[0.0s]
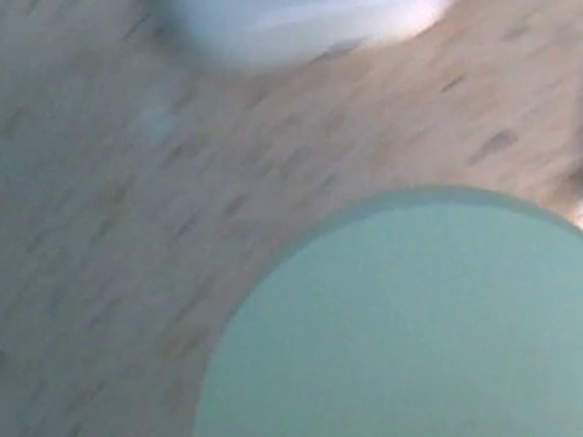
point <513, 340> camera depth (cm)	6.4
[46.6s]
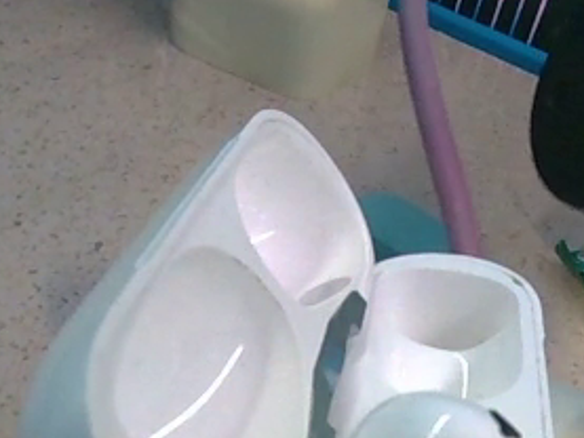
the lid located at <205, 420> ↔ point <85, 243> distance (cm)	35.1
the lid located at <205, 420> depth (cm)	6.2
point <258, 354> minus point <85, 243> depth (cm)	-33.0
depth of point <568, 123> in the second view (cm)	17.1
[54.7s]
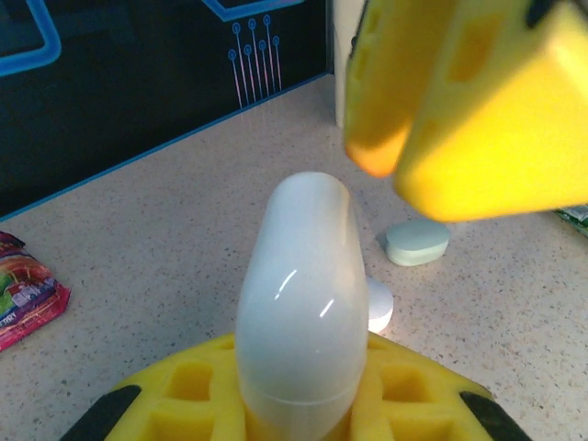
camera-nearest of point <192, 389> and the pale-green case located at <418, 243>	point <192, 389>
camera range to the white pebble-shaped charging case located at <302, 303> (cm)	5.2
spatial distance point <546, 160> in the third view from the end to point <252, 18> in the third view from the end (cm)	7.0
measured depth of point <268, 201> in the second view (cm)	8.3
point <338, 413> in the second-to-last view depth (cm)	7.3
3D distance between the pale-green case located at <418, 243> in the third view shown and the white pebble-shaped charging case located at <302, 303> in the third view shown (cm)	29.0
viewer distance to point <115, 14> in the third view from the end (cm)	18.2
